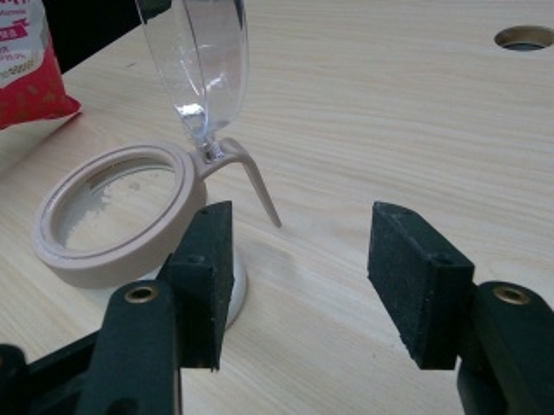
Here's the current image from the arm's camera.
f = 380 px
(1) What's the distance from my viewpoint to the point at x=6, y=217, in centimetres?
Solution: 33.5 centimetres
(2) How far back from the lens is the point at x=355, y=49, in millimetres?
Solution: 403 millimetres
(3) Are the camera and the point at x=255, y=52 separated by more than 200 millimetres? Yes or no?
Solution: yes
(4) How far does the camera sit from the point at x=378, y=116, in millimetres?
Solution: 316 millimetres
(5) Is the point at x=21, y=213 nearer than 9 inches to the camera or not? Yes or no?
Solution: no
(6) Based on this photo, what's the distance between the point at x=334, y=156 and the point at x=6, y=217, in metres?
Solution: 0.298 metres
